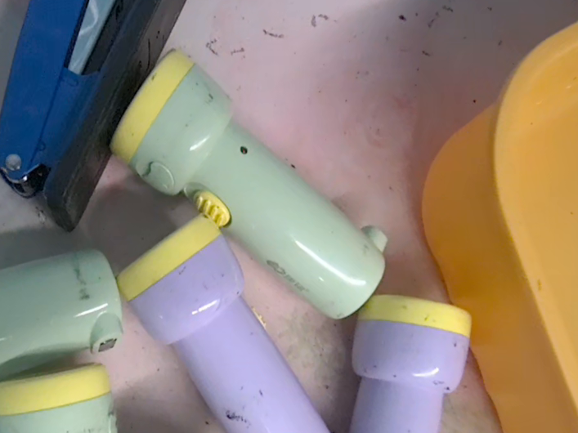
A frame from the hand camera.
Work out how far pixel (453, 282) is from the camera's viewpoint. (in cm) 26.9
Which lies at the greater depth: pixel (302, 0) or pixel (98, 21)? pixel (302, 0)
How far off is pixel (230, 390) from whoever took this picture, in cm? 20.5
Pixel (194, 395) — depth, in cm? 23.2
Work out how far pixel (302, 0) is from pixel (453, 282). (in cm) 14.4
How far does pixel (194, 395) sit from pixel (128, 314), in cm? 4.5
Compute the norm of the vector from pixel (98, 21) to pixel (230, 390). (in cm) 14.6
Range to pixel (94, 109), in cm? 20.4
